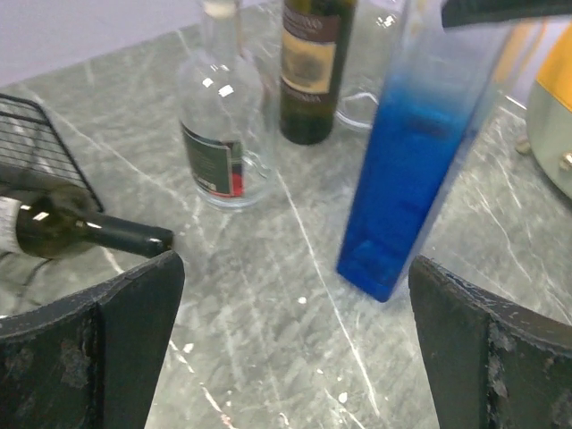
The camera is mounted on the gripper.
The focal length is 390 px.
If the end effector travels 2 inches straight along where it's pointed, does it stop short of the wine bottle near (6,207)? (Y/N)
Y.

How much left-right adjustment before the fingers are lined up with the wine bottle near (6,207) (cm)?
left by 24.2

